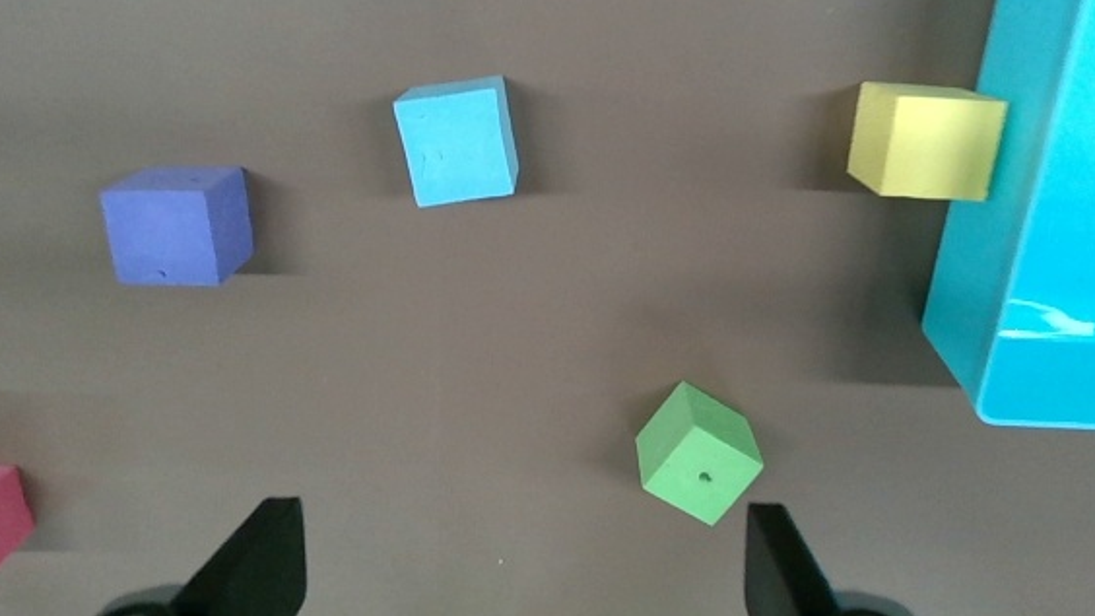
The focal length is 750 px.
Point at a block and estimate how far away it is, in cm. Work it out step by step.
Location: (699, 457)
Edge pixels: (651, 418), (742, 491)
Apparent size = sqrt((742 - 651)^2 + (491 - 418)^2) = 117 px
Actual size ≈ 8.1 cm
Depth = focal length * actual size / apparent size = 750 * 8.1 / 117 = 51.9 cm
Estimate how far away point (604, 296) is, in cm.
53.0
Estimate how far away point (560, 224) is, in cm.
51.2
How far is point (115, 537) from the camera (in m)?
0.594
